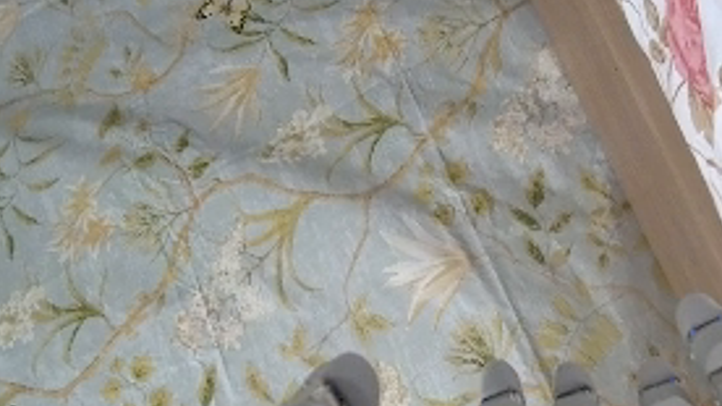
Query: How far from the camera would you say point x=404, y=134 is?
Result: Roughly 72.4 cm from the viewpoint.
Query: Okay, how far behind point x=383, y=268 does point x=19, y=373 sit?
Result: Just about 15.6 cm.
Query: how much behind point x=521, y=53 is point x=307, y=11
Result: It's 14.3 cm farther away.
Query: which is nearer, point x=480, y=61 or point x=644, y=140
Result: Point x=644, y=140 is nearer.
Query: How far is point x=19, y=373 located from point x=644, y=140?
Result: They're about 78.2 cm apart.
